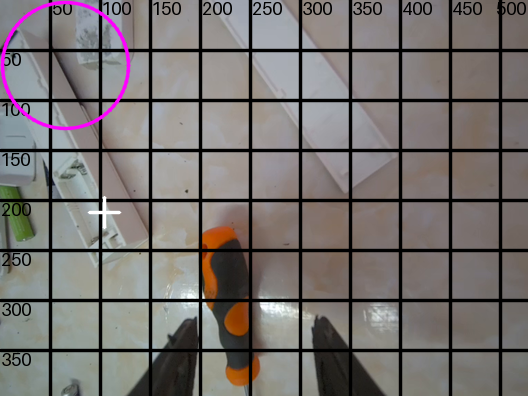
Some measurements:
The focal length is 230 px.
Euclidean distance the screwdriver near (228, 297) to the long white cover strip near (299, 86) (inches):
4.3
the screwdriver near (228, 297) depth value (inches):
4.5
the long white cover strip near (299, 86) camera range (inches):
4.8
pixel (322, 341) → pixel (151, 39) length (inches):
7.1
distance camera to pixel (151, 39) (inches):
5.7
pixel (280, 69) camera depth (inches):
4.9
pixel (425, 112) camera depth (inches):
4.5
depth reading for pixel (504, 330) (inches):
4.4
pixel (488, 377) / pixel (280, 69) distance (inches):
6.8
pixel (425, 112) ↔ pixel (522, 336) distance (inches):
4.1
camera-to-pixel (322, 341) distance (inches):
3.1
